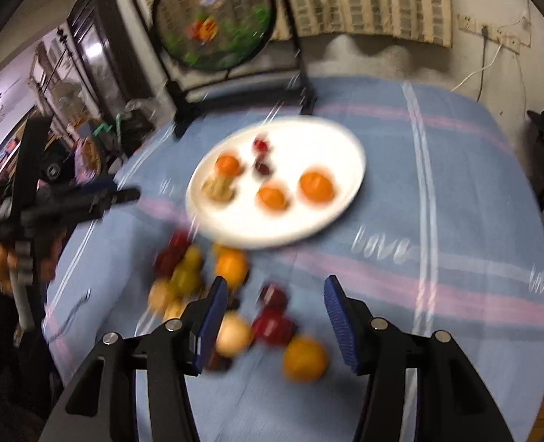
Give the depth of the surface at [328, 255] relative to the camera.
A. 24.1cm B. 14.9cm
A
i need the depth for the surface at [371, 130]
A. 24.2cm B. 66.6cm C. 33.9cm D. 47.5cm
C
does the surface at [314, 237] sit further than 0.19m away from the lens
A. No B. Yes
B
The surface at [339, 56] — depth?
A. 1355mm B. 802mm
B
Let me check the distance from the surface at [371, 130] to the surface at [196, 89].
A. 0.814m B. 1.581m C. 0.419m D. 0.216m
C
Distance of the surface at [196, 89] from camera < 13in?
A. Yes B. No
B
